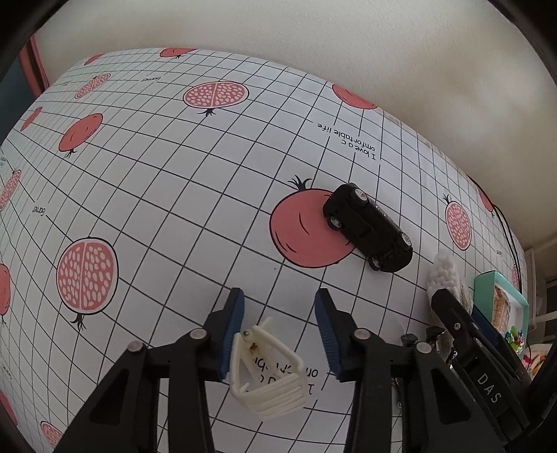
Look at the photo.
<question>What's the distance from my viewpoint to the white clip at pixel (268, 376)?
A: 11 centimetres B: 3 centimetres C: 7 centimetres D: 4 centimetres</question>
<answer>A</answer>
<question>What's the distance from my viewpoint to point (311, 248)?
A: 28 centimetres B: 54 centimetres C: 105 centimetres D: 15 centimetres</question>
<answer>D</answer>
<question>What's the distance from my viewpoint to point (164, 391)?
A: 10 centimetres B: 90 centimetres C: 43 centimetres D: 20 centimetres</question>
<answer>A</answer>
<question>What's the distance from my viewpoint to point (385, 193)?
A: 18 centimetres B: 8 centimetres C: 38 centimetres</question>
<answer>A</answer>
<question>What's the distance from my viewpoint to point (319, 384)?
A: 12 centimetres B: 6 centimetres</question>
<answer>A</answer>
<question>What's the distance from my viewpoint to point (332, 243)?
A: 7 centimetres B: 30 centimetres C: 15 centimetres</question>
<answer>C</answer>
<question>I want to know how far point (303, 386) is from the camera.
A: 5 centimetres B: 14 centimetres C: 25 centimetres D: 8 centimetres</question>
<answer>D</answer>
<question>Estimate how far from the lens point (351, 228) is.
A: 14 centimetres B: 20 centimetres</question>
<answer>A</answer>
